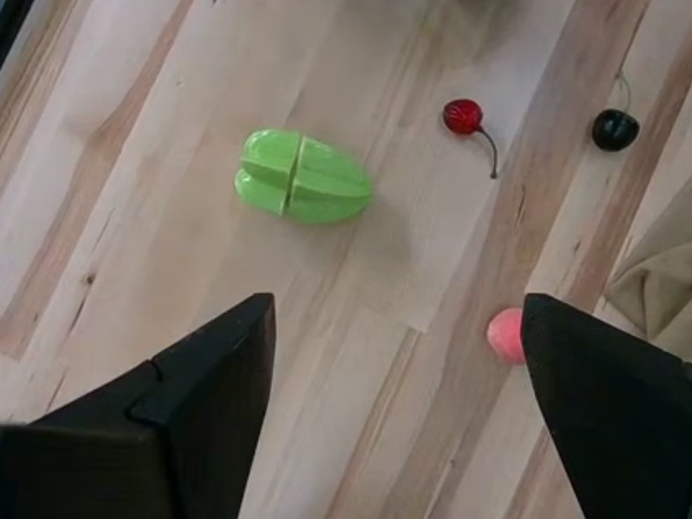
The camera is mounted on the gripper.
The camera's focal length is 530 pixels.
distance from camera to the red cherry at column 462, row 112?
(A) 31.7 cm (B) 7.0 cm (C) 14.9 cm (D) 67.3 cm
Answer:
(A)
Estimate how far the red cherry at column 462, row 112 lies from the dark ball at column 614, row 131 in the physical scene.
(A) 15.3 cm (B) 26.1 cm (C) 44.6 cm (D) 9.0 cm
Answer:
(D)
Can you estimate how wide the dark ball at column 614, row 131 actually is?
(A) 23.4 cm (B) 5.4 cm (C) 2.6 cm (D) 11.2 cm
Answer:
(C)
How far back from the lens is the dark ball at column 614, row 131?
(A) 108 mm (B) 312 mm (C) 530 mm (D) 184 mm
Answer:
(B)
